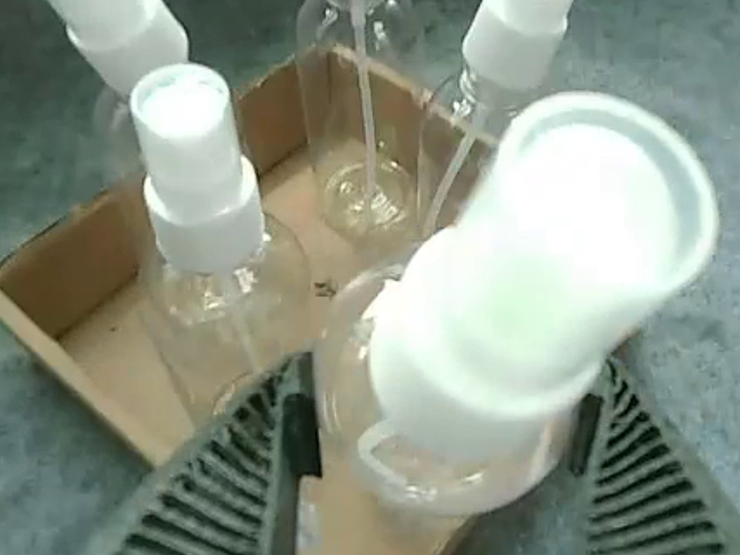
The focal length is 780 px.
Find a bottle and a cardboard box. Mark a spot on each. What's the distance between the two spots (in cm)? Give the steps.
Bottle: pixel (512, 40), depth ~ 19.4 cm
Cardboard box: pixel (64, 295), depth ~ 26.0 cm
Difference in the image plane ~ 15.9 cm
Depth difference = 26.0 - 19.4 = 6.6 cm
Distance = sqrt(difference in the image plane**2 + depth difference**2) = sqrt(15.9**2 + 6.6**2) = 17.2 cm
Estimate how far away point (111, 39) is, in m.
0.181
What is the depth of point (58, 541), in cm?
23.0
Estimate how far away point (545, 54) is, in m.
0.198
